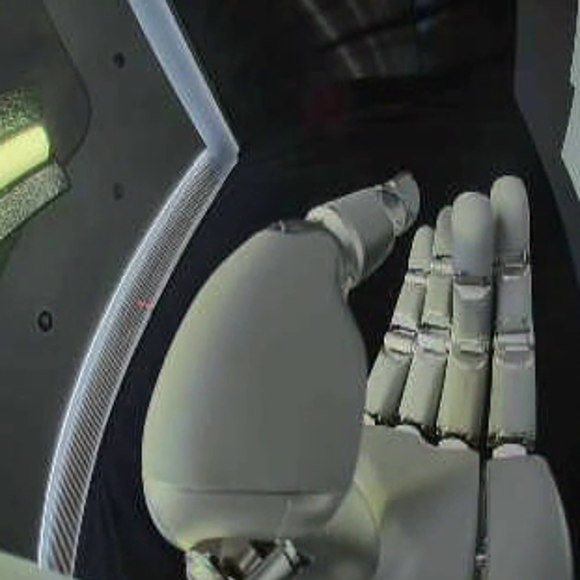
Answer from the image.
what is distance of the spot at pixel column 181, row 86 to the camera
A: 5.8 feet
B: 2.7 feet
A
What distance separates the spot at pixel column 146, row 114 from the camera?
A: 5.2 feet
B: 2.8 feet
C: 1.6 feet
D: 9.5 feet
A
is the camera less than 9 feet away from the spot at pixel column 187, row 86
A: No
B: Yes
B
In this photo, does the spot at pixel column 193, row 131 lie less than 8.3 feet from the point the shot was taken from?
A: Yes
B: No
A
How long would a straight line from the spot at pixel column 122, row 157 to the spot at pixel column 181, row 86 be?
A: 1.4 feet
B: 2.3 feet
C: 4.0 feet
B
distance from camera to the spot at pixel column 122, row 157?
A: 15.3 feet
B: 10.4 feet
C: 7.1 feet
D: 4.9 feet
D
